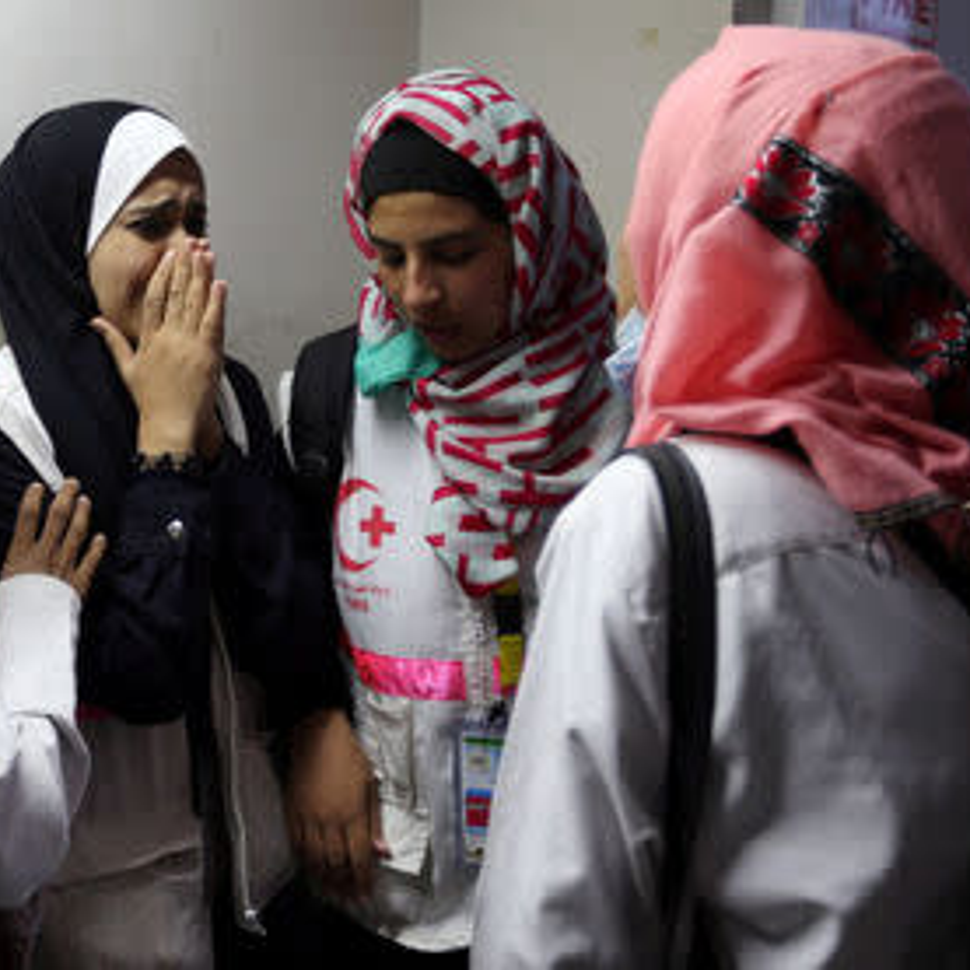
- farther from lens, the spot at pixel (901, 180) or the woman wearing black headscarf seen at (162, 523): the woman wearing black headscarf seen at (162, 523)
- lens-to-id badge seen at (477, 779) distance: 1.5 m
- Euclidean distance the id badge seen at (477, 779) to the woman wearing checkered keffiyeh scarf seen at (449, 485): 0.3 m
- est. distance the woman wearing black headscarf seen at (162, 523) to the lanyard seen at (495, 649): 0.3 m
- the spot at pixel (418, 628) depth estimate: 1.5 m
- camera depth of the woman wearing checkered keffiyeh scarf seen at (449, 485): 1.5 m
